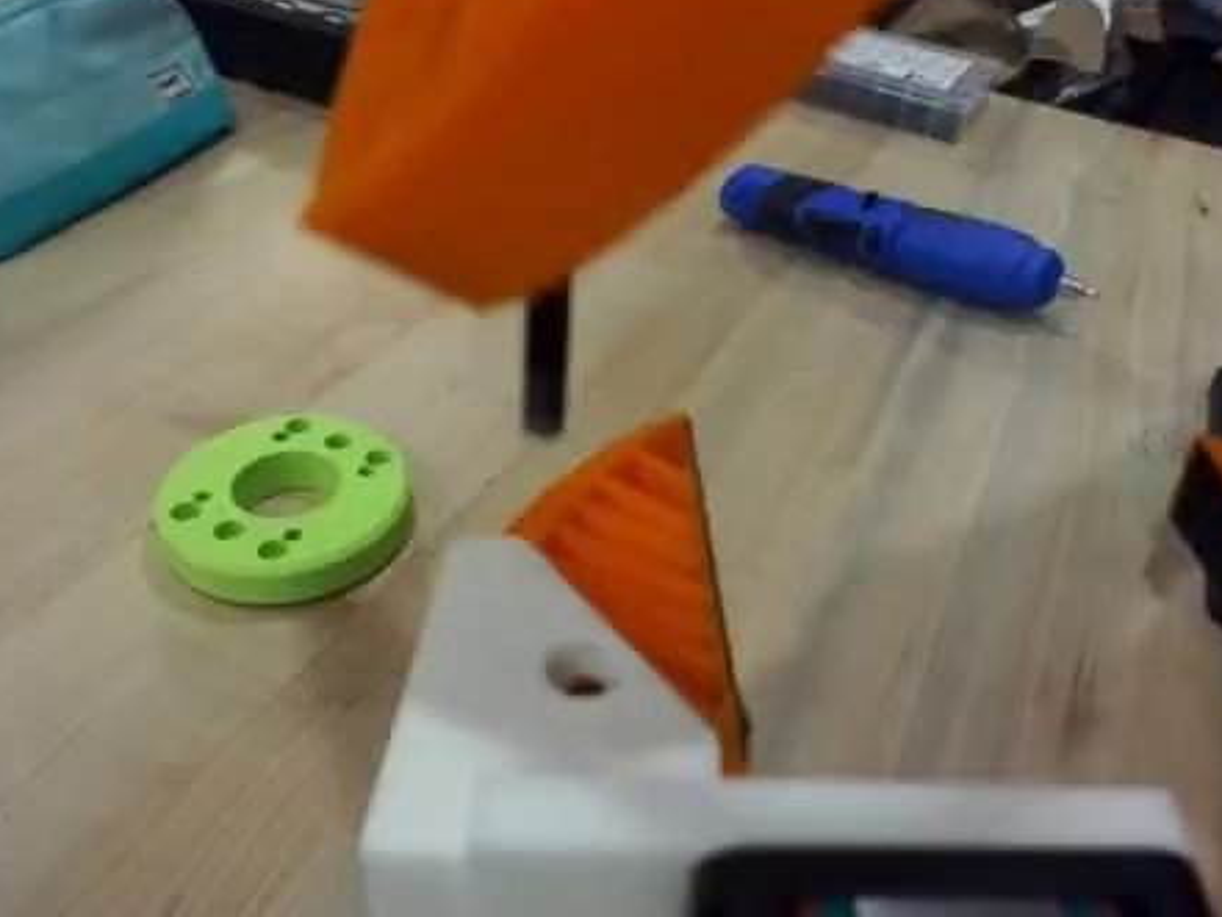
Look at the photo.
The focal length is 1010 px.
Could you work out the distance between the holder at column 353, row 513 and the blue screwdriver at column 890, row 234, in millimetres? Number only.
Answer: 339
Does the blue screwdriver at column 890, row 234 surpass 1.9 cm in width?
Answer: Yes.
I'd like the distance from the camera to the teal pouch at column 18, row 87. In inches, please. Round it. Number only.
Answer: 20
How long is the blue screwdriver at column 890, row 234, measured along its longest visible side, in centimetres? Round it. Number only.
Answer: 23
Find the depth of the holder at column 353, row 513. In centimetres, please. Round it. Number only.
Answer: 37
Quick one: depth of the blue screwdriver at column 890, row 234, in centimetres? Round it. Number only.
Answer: 57
